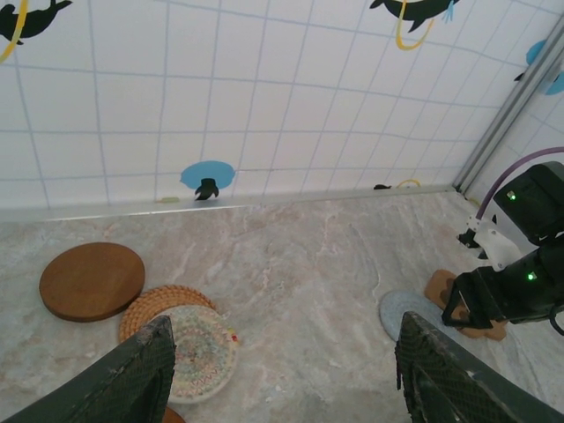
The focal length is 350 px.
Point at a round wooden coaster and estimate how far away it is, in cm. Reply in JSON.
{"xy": [92, 280], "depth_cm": 39.4}
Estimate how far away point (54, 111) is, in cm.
42.3
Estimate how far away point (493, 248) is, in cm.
42.9
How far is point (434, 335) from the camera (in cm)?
7.7
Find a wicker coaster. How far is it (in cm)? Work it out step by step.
Pixel: (145, 304)
Edge pixels: (121, 320), (201, 292)
Size in the image = sqrt((201 - 121)**2 + (320 - 292)**2) = 85 px
Physical size ~ 9.2 cm
Depth = focal length * physical size / size in the image = 350 * 9.2 / 85 = 37.9 cm
